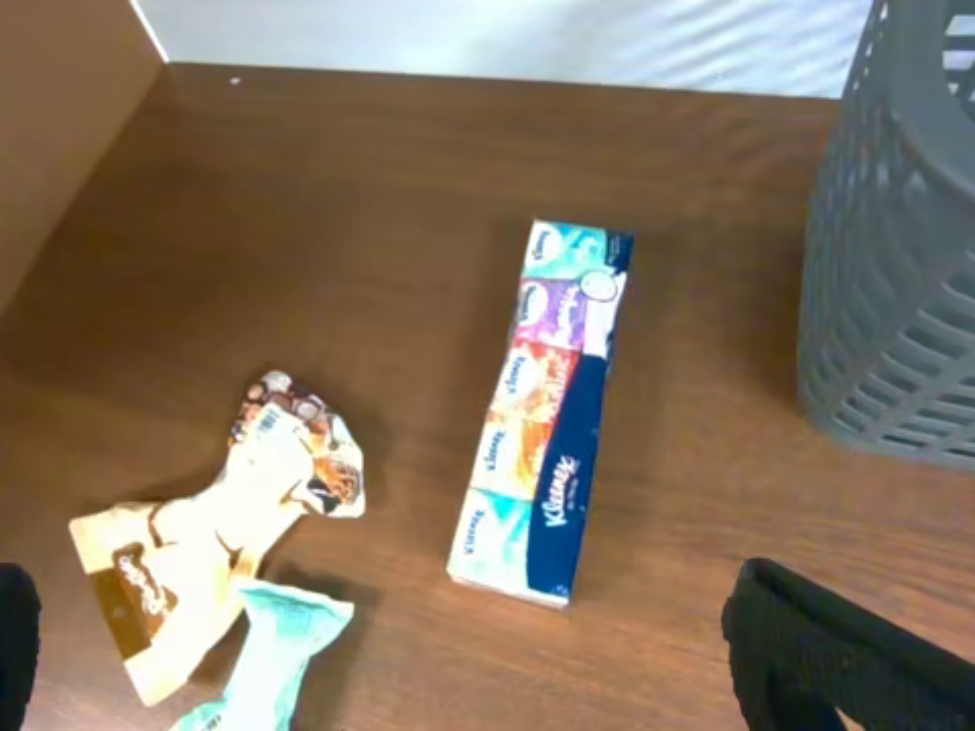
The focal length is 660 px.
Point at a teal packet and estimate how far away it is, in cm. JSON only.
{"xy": [299, 618], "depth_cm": 42.9}
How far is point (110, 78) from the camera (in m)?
0.717
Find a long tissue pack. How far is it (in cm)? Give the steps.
Location: (516, 547)
Endpoints: (494, 396), (598, 422)
Apparent size = √((598 − 494)² + (422 − 396)²) = 107 px
Actual size ≈ 6.9 cm
Depth = focal length × actual size / apparent size = 660 × 6.9 / 107 = 42.6 cm
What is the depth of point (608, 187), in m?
0.573
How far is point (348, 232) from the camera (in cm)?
60.8
